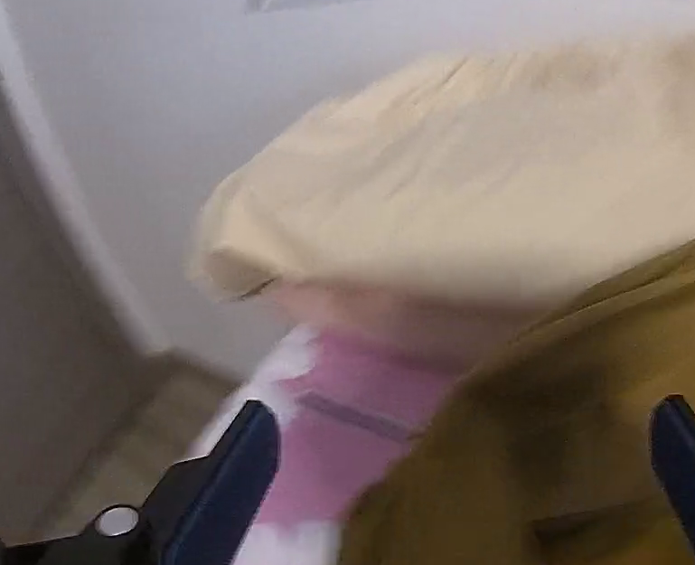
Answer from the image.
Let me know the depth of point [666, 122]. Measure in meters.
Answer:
0.255
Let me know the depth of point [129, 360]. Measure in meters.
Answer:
1.403
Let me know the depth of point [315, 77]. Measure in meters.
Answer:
0.593
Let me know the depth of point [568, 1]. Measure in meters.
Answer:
0.382
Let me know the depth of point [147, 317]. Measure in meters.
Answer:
1.393
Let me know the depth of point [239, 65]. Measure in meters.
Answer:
0.639
